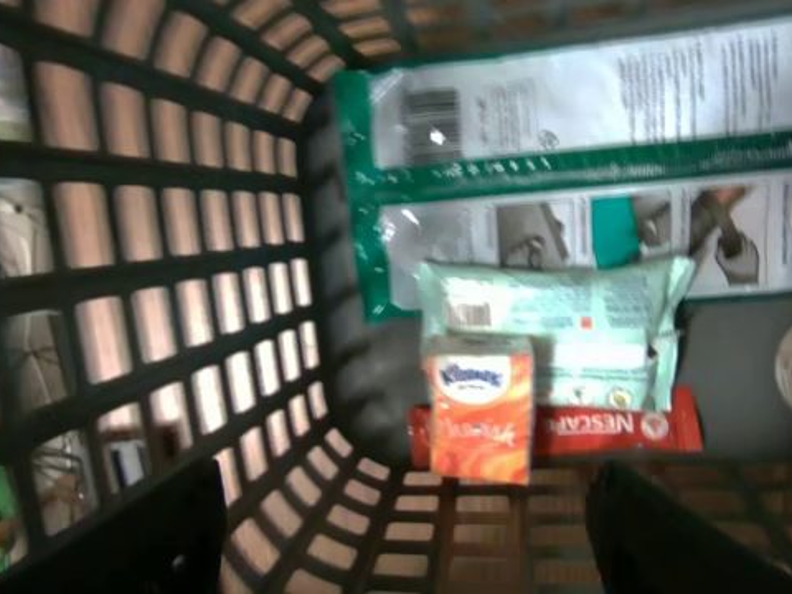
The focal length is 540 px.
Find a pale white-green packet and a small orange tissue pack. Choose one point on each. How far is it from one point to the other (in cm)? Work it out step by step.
Pale white-green packet: pixel (593, 314), depth: about 26.5 cm
Small orange tissue pack: pixel (479, 365), depth: about 25.7 cm
Gap in the image plane: about 6.2 cm
Depth gap = 26.5 - 25.7 = 0.8 cm
Total distance = sqrt(gap in the image plane^2 + depth gap^2) = sqrt(6.2^2 + 0.8^2) = 6.3 cm
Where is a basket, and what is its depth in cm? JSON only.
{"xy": [154, 324], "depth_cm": 18.8}
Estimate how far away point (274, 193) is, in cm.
27.2
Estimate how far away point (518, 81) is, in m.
0.267
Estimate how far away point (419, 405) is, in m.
0.318
